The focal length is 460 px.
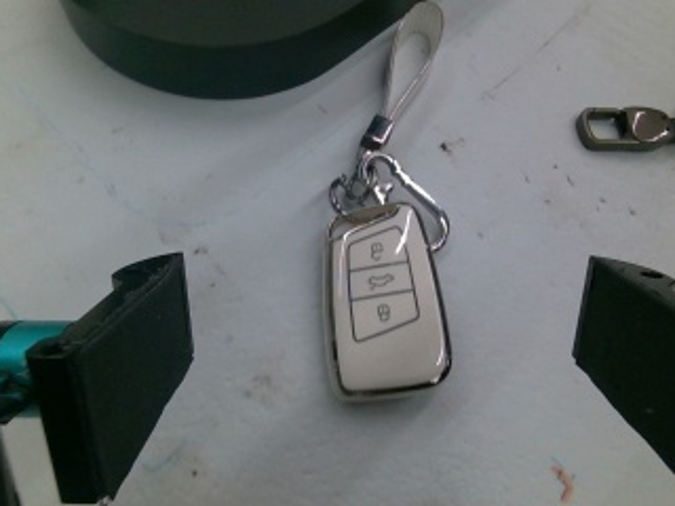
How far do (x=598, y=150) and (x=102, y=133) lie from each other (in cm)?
22.2

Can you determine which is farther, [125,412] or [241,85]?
[241,85]

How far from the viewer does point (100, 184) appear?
18.1cm

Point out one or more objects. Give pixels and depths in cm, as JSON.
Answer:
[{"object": "pale strap", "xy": [408, 57], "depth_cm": 22.5}, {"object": "white key fob", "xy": [387, 306], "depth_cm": 15.6}, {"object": "dark oval tray", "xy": [207, 49], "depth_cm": 17.6}]

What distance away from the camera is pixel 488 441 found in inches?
6.28

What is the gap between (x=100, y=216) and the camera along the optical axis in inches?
6.92

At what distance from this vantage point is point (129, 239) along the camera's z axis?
0.569ft

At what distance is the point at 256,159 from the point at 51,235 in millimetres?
83

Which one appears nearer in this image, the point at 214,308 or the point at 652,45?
the point at 214,308

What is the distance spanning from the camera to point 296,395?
159mm

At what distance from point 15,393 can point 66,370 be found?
1.5cm

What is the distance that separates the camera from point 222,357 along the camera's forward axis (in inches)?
6.33

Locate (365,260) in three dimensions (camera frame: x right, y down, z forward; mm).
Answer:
(10, 3, 162)

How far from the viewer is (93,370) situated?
0.07 meters

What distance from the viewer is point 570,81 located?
231mm

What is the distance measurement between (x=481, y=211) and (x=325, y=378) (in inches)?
3.78

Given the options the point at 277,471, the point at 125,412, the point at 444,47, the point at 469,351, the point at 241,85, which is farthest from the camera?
the point at 444,47

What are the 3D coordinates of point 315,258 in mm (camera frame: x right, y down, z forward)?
(-9, 2, 179)
